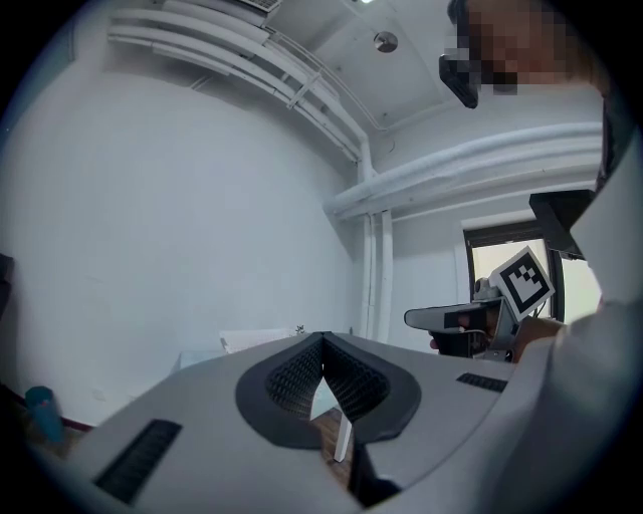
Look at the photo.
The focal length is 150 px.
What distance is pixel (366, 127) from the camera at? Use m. 1.576
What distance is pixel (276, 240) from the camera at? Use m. 1.105
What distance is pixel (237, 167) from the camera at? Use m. 0.918
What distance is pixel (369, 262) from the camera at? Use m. 1.355
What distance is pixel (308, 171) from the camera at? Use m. 1.403
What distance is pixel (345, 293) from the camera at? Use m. 1.594
